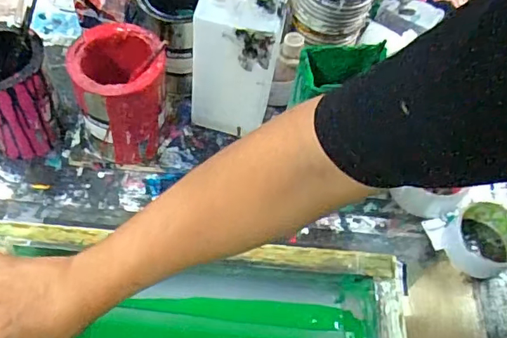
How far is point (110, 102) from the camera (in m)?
0.581
